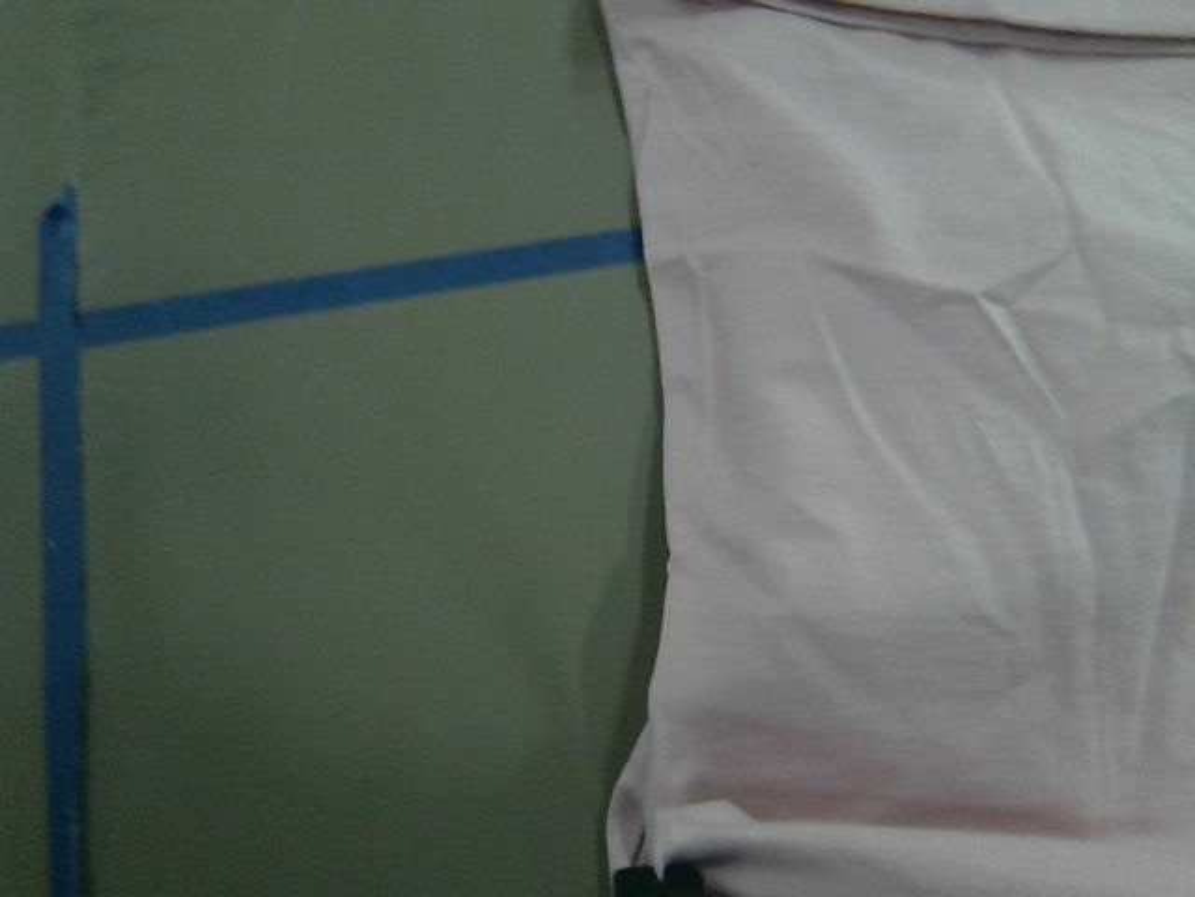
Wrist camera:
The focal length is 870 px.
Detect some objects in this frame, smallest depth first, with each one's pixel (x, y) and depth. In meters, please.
1. blue tape: [64, 550]; 0.208 m
2. blue tape: [17, 341]; 0.219 m
3. blue tape: [568, 255]; 0.236 m

